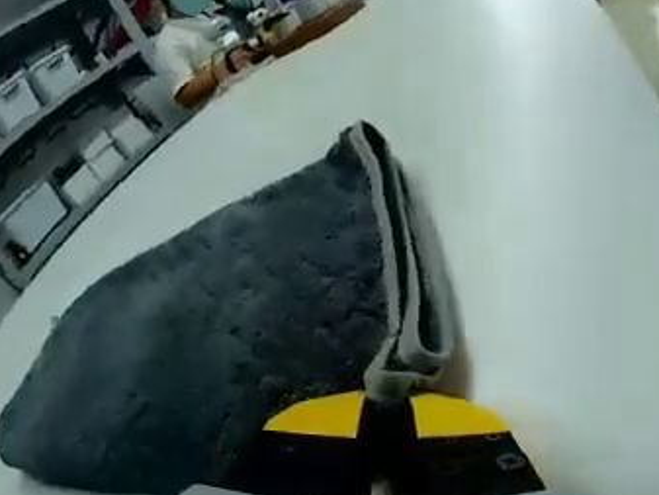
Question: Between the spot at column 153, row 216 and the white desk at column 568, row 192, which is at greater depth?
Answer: the spot at column 153, row 216

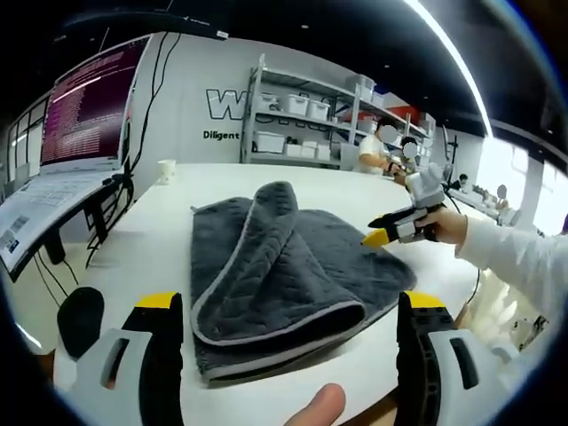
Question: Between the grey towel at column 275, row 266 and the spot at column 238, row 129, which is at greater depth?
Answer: the spot at column 238, row 129

